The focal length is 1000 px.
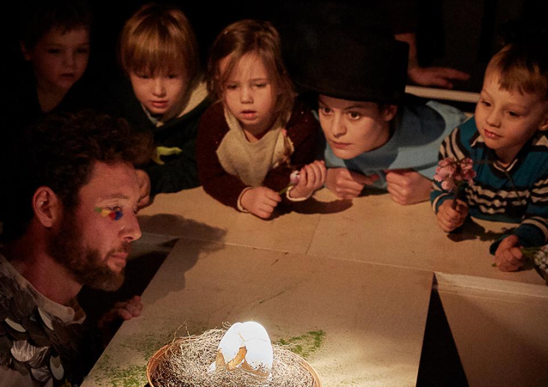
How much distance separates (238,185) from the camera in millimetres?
3517

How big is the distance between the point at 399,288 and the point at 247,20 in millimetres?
1055

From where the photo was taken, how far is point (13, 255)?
2616 mm

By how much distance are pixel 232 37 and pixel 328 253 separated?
773 mm

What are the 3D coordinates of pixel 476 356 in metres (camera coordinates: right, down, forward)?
(0.67, 0.54, 3.34)

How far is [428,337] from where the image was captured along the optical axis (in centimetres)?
336

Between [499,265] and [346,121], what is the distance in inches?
27.9

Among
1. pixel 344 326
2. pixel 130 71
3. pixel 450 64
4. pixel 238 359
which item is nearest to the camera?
pixel 238 359

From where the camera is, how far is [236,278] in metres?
3.04

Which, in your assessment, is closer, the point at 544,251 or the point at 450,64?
the point at 544,251

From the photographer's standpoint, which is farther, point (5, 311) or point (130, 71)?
point (130, 71)

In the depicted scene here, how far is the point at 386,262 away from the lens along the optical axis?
10.6 feet

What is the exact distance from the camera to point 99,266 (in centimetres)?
261

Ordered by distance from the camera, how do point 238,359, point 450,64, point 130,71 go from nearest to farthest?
point 238,359 → point 130,71 → point 450,64

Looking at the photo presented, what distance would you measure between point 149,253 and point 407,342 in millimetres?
1016

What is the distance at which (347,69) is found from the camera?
10.9 feet

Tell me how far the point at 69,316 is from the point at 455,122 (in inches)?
66.1

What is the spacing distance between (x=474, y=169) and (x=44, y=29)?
1537 mm

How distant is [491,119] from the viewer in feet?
10.6

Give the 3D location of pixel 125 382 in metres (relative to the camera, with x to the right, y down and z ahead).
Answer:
(-0.36, 0.46, 2.48)

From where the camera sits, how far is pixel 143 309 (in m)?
2.83

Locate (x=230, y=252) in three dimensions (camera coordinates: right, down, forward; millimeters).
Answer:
(-140, 190, 3222)
